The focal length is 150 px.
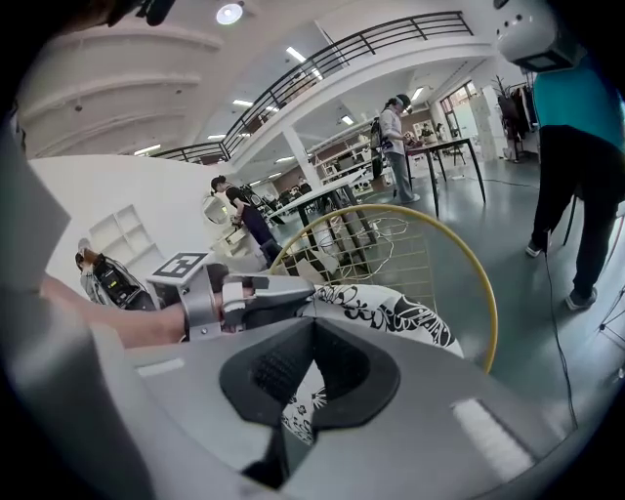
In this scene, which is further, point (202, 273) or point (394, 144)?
point (394, 144)

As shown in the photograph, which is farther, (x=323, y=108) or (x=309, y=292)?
(x=323, y=108)

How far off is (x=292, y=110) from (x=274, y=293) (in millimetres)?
4015

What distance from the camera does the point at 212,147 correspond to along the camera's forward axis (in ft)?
12.323

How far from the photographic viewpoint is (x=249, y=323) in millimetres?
143

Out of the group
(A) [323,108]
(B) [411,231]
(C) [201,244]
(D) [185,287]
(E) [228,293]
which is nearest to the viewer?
(D) [185,287]

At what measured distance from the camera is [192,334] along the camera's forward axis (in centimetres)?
9.0

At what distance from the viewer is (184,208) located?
1793 mm

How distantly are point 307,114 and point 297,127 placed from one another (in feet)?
1.931

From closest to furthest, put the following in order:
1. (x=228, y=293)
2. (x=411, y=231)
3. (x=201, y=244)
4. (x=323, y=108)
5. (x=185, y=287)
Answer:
(x=185, y=287)
(x=228, y=293)
(x=411, y=231)
(x=201, y=244)
(x=323, y=108)

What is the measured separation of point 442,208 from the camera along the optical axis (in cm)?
137.3

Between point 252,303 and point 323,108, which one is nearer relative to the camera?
point 252,303

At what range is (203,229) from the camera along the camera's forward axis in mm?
2048

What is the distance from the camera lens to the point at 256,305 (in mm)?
136

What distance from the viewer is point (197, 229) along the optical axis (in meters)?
1.958

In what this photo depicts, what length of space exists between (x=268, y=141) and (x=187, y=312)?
14.159 feet

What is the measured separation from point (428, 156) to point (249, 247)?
2.745 metres

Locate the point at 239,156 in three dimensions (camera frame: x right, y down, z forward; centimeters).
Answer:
(-222.9, -264.1, 366.1)

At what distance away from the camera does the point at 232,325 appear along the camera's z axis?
125 millimetres

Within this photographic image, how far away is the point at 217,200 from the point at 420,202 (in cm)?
330.3

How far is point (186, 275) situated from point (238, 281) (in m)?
0.052

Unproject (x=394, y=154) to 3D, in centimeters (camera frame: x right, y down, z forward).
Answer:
(96.6, -113.6, 152.7)

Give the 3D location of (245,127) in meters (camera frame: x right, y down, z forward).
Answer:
(-2.041, -3.474, 3.366)
